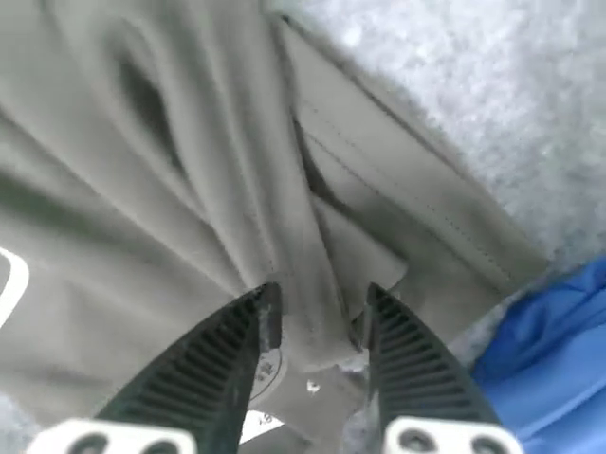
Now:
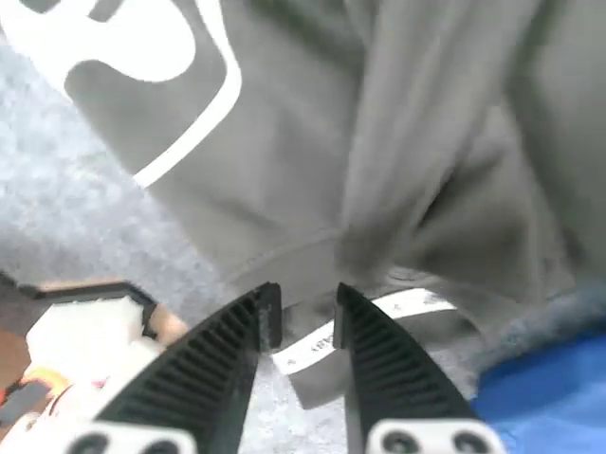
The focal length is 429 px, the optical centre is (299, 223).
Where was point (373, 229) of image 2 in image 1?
hidden
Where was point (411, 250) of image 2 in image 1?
hidden
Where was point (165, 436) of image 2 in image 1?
on the gripper
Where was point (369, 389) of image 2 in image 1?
on the gripper
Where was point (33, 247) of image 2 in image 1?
out of view
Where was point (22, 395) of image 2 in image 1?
out of view
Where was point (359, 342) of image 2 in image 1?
on the gripper
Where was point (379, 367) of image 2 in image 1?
on the gripper
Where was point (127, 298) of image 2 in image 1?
out of view
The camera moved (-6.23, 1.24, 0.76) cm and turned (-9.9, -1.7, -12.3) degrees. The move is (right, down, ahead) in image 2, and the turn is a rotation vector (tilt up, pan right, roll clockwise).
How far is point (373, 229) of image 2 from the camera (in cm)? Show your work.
Match in image 1: hidden, so can't triangulate
Depth ≈ 14.4 cm
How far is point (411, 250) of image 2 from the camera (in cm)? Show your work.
Match in image 1: hidden, so can't triangulate
Depth ≈ 14.8 cm
